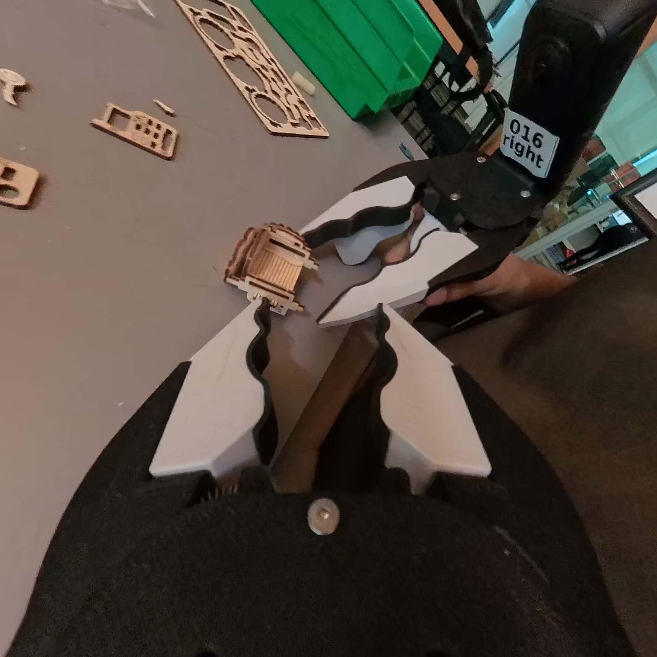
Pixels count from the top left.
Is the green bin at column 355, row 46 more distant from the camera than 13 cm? Yes.
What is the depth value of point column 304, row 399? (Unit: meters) Approx. 0.159 m.
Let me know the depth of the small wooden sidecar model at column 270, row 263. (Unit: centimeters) Approx. 15.8 cm.
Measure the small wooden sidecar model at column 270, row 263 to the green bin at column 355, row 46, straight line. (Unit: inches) Approx. 12.7 in.
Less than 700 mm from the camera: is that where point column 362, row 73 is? Yes.
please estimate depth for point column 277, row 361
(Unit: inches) Approx. 6.2 in.
